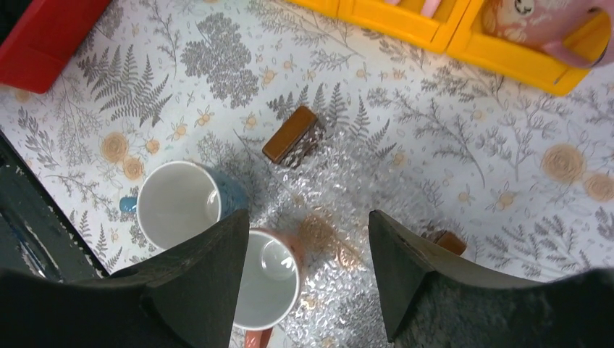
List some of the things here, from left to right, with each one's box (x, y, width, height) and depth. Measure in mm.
- red box: [0, 0, 111, 93]; 386 mm
- white and blue mug: [119, 161, 129, 88]; 316 mm
- white and orange mug: [234, 228, 71, 120]; 356 mm
- clear plastic wrap: [252, 133, 193, 215]; 359 mm
- brown wooden block: [262, 106, 56, 58]; 290 mm
- yellow plastic tray: [337, 0, 134, 53]; 318 mm
- yellow plastic tray: [447, 0, 163, 96]; 303 mm

